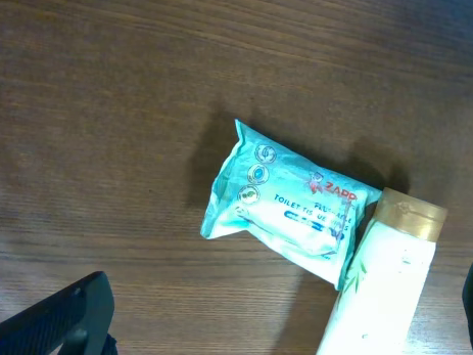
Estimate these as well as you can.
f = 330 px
To guide a person at the camera from the packet near (281, 197) to the gold cap near (404, 212), do I say go left or right?
=> right
Mirror this picture across its horizontal midline: is the gold cap near (404, 212) now left or right of centre?
=> right
